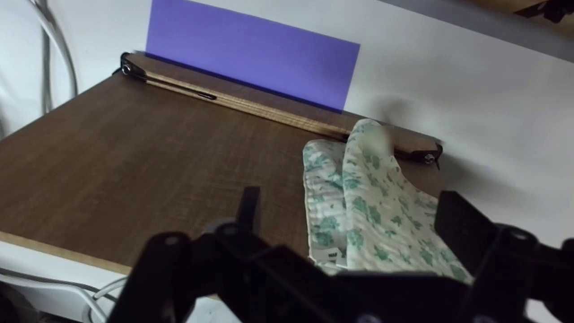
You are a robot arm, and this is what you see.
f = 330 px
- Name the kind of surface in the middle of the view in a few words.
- A brown wood-grain board or tabletop.
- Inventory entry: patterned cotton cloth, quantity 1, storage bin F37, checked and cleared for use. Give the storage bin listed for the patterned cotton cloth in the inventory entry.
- The patterned cotton cloth is listed in storage bin F37.
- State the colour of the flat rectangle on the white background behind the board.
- Purple.
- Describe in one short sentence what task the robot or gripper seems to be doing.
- It seems to be handling or folding a patterned cloth.
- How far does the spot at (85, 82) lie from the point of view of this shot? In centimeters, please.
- About 43.0cm
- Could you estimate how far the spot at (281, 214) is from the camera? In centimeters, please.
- About 26.7cm
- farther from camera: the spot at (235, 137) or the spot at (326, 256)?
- The spot at (235, 137)
